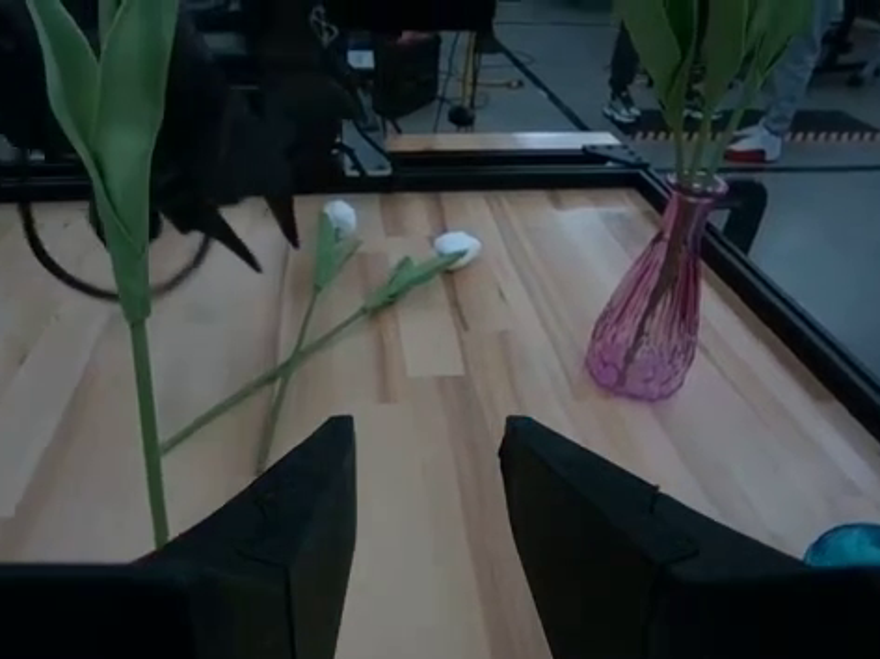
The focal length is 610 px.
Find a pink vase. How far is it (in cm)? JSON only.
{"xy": [642, 345], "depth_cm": 39.4}
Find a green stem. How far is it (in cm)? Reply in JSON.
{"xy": [283, 382], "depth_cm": 42.0}
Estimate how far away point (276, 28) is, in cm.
54.3
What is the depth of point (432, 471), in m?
0.359
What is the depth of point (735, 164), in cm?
283.8
